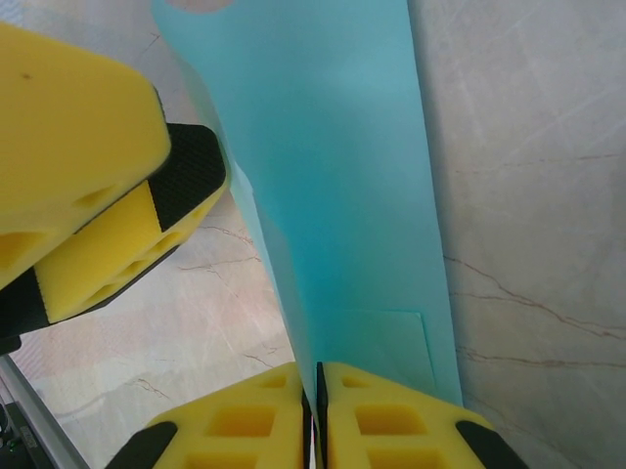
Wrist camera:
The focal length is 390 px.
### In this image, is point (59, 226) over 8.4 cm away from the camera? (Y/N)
N

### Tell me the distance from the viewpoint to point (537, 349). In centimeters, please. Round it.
7

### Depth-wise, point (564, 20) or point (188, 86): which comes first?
point (564, 20)

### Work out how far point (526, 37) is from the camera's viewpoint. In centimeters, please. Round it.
7

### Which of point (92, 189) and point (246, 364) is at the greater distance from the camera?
point (246, 364)

